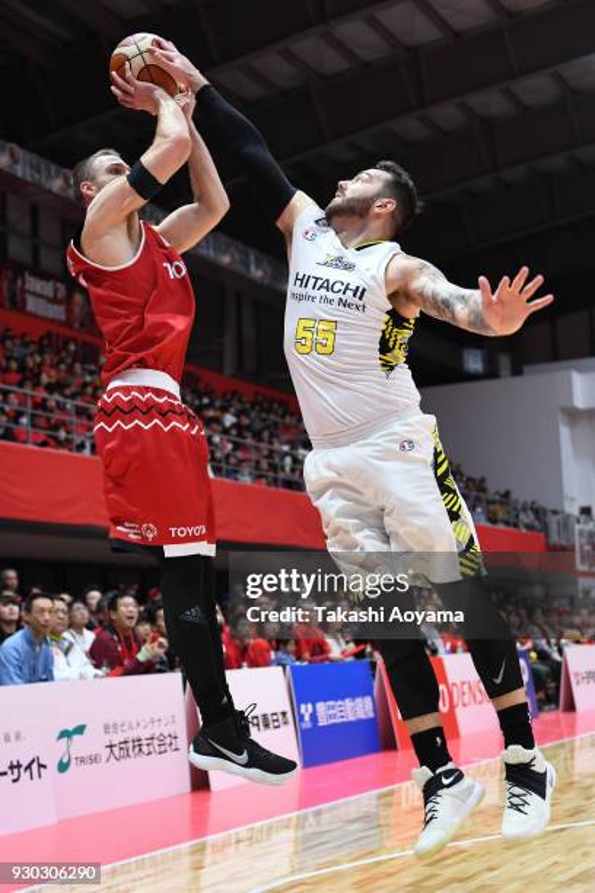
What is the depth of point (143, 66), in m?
4.320
